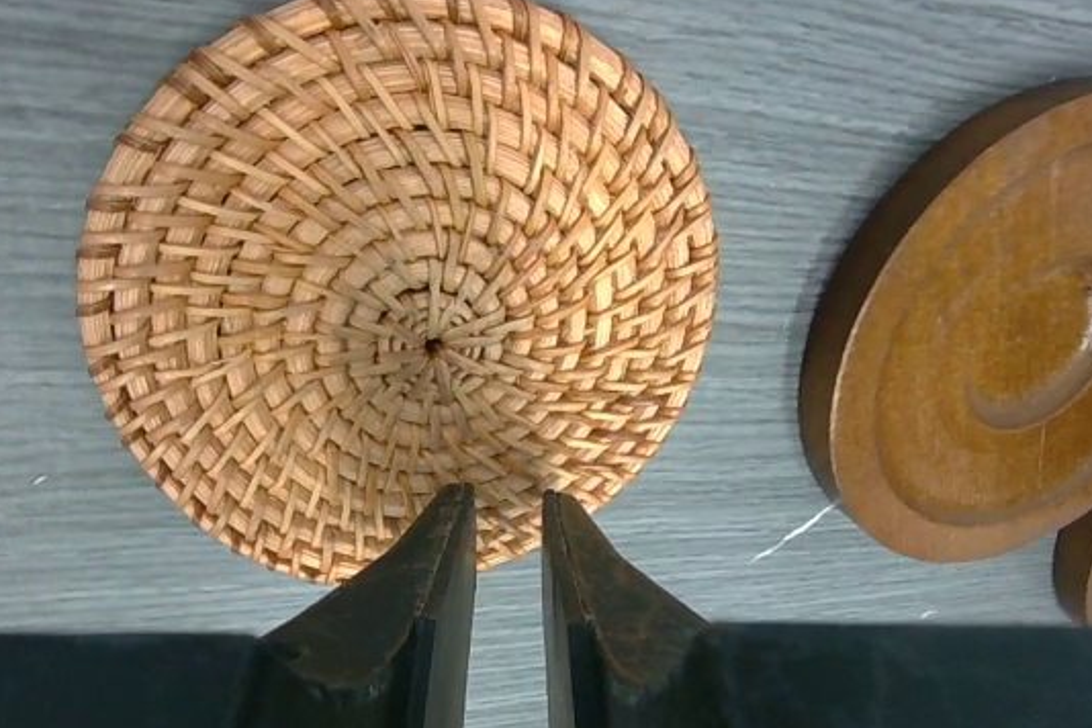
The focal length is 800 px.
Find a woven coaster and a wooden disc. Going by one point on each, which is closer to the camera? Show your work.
Woven coaster: pixel (399, 244), depth ≈ 12.6 cm
Wooden disc: pixel (986, 371), depth ≈ 17.2 cm
Compare the depths: 12.6 < 17.2
Answer: woven coaster
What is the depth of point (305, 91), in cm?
11.3
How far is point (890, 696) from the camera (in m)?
0.033
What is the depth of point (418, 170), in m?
0.122
